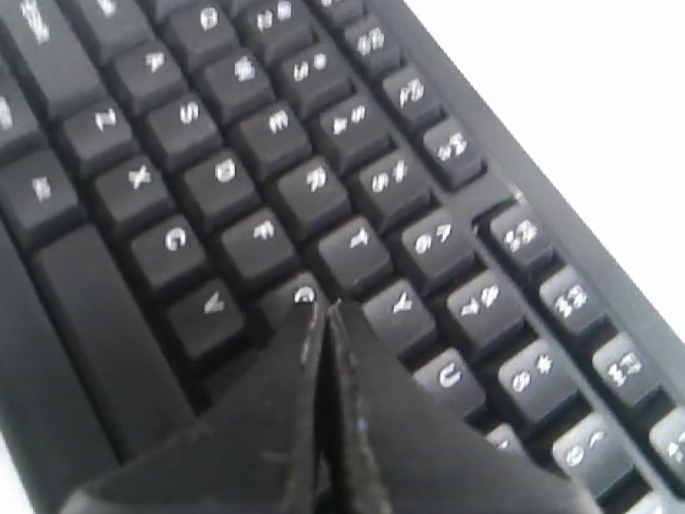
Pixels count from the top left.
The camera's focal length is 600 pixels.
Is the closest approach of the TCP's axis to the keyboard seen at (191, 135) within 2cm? no
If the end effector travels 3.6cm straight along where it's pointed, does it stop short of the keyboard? yes
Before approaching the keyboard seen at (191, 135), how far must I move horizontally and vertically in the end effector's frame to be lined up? left by 3.4cm, up by 3.7cm
